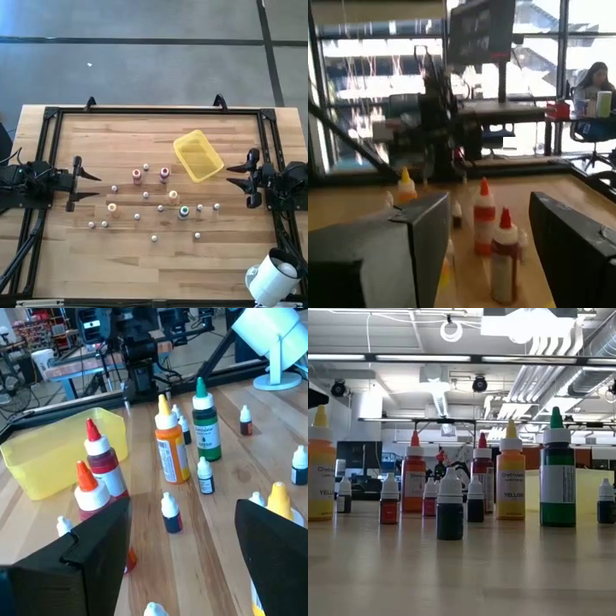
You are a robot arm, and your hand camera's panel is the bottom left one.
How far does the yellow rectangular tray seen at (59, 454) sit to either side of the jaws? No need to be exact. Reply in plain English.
To line the gripper up with the yellow rectangular tray seen at (59, 454), it needs to move 0.17 m to the left.
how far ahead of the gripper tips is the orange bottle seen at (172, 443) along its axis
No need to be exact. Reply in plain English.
The gripper's remaining advance to be level with the orange bottle seen at (172, 443) is 0.24 m.
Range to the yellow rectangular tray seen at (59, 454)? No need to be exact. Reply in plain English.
Looking through the camera, the yellow rectangular tray seen at (59, 454) is about 0.41 m away.
